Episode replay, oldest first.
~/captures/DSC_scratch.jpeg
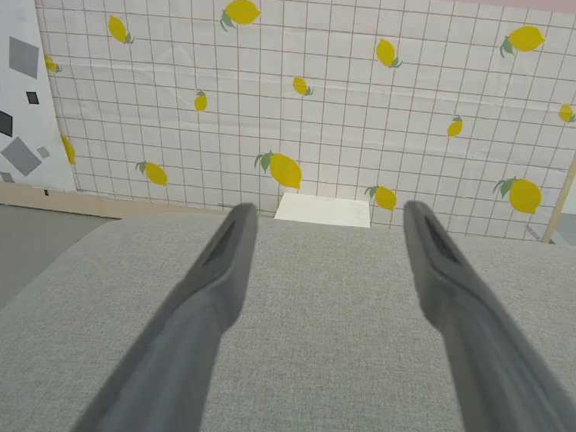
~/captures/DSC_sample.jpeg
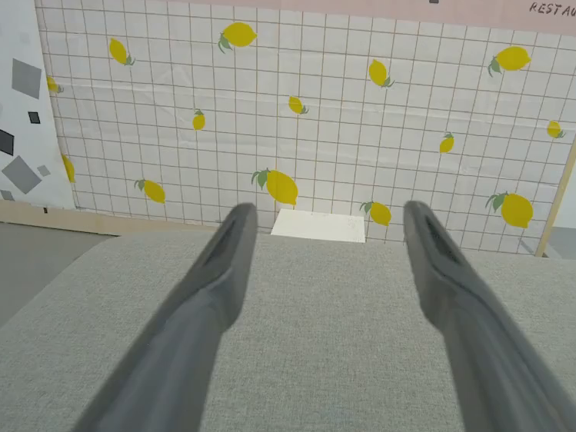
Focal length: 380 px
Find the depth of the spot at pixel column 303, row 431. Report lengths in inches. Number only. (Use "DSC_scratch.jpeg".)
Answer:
8.9
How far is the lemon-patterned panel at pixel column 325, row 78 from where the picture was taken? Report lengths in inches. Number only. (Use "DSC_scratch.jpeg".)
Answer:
31.9
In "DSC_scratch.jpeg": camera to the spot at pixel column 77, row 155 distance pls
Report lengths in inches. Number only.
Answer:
39.6
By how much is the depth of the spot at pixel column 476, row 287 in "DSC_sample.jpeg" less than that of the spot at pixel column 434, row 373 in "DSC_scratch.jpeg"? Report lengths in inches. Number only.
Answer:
6.8
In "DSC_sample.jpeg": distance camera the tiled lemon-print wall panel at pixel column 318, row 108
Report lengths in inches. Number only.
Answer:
33.6
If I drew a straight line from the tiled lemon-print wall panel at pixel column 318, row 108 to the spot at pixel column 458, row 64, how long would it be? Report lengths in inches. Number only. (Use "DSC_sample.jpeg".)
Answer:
12.5
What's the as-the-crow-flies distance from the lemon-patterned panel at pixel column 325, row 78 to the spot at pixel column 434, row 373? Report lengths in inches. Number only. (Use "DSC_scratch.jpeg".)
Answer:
27.1
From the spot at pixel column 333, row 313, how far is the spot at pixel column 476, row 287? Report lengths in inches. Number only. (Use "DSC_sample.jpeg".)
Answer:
10.3
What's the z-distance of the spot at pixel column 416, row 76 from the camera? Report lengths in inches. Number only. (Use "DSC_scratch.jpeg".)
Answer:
30.6
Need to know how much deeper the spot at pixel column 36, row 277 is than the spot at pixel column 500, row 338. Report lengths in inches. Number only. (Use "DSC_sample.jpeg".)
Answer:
35.0
